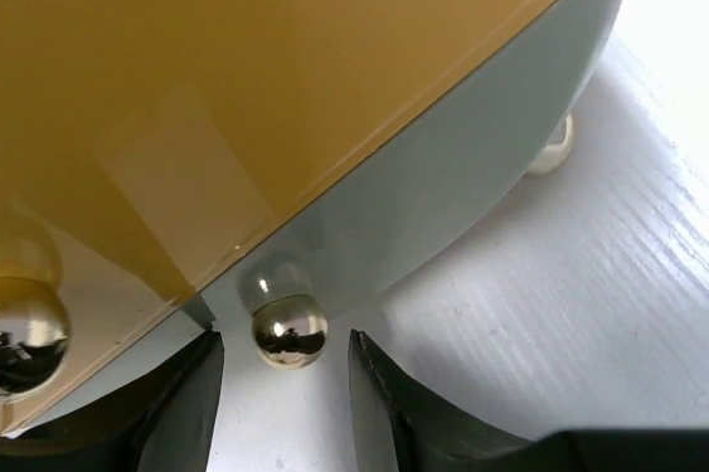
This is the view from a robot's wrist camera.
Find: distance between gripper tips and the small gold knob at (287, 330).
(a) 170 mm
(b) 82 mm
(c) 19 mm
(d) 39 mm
c
